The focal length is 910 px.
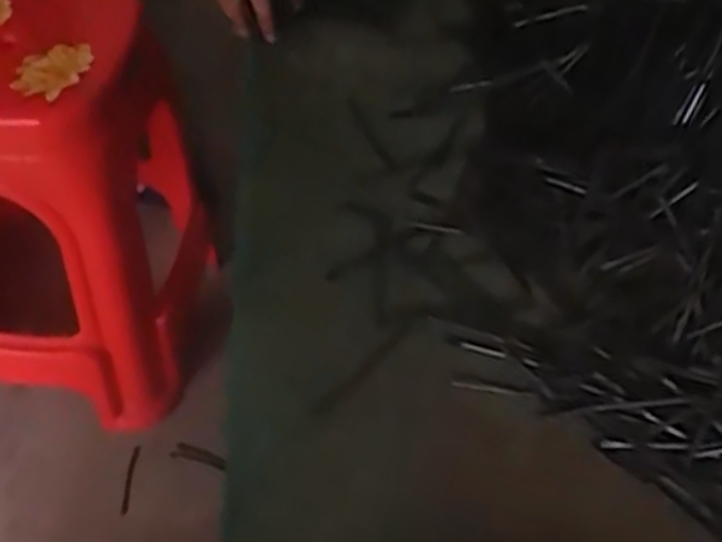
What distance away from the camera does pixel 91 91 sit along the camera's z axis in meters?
1.013

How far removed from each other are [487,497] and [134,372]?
75.2cm

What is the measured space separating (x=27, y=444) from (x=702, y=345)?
911mm

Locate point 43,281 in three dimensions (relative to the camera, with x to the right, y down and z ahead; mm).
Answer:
(-475, 15, 1344)

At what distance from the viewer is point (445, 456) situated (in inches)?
20.70

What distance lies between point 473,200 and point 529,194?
0.039 meters

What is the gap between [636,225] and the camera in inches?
23.50

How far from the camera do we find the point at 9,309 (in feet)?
4.468

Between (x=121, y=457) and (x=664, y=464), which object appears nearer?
(x=664, y=464)

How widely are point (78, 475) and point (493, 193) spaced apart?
29.93 inches

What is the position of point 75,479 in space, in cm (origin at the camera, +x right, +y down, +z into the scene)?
(-36.9, 26.9, 116.8)

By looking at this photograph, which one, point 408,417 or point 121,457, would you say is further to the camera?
point 121,457

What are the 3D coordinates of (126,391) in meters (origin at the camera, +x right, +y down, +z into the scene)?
(-0.304, 0.156, 1.173)

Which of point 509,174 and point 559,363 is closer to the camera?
point 559,363

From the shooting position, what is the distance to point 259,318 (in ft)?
1.983

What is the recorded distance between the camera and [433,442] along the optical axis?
0.530m

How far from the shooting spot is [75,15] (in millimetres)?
1080

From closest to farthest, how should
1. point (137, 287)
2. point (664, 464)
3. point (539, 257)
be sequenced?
1. point (664, 464)
2. point (539, 257)
3. point (137, 287)

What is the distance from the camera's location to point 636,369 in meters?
0.552

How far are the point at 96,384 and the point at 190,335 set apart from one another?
0.934 ft

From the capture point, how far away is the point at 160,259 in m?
1.431

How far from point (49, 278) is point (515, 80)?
0.864 meters

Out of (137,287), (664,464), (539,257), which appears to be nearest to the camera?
(664,464)
